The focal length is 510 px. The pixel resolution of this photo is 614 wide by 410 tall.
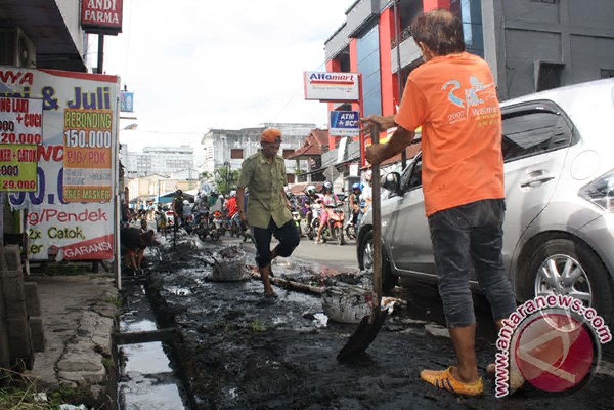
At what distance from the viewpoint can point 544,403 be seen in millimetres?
2330

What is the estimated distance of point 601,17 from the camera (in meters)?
18.7

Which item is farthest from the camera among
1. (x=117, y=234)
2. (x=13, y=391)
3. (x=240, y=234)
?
(x=240, y=234)

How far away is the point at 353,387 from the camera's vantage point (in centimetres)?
259

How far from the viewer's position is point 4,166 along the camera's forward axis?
4.54 m

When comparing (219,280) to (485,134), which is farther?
(219,280)

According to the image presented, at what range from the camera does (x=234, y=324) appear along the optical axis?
4086 mm

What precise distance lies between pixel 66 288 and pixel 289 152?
62.8 m

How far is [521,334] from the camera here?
2365 millimetres

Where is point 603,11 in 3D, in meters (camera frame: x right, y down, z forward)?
(10.89, -7.09, 18.72)

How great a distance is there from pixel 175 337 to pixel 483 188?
2781 millimetres

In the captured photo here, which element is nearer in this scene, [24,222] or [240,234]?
[24,222]

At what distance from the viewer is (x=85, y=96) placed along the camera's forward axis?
17.6ft

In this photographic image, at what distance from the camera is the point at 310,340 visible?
3.60 meters

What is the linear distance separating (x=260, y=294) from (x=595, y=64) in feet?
59.2

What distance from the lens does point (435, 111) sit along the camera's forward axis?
2477 mm

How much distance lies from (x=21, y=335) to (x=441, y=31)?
237 centimetres

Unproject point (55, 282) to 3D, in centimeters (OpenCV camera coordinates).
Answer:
(-270, 83, 545)

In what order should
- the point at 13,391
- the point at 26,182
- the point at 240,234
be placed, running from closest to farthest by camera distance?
the point at 13,391 → the point at 26,182 → the point at 240,234

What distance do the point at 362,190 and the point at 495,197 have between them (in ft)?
39.4

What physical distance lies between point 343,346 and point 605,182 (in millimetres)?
1845

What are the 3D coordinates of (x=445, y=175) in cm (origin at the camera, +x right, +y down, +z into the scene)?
(67, -14, 246)

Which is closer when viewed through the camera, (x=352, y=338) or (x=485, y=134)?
(x=485, y=134)
